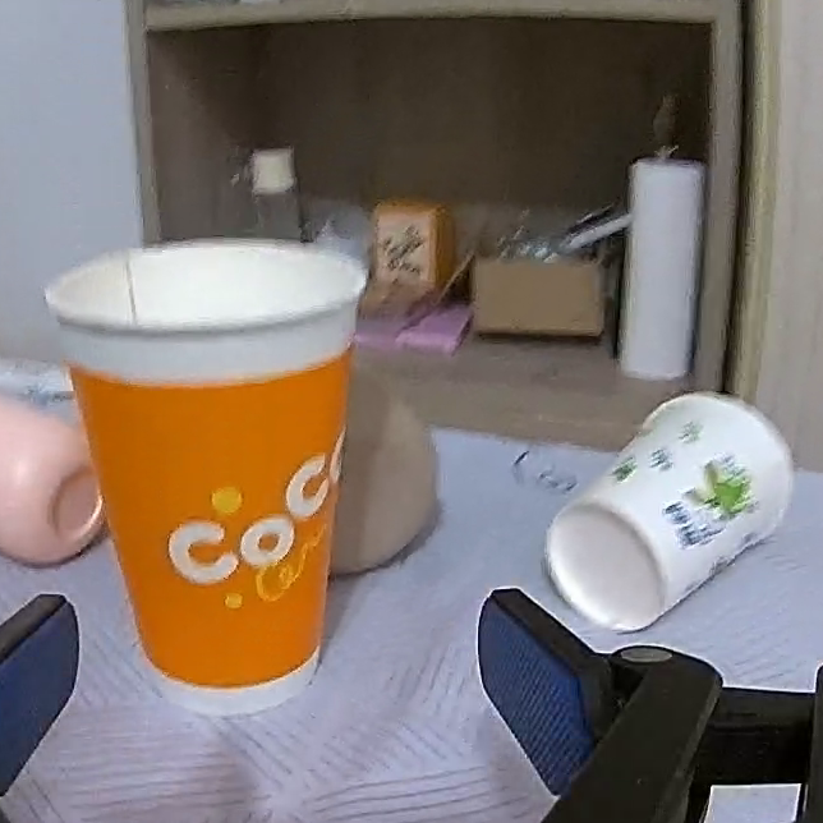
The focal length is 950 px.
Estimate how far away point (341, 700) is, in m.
0.29
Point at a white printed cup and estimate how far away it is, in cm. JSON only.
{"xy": [700, 483], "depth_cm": 30.8}
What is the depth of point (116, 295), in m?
0.29
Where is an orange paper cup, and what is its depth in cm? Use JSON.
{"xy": [210, 357], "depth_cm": 23.9}
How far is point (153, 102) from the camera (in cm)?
77.6
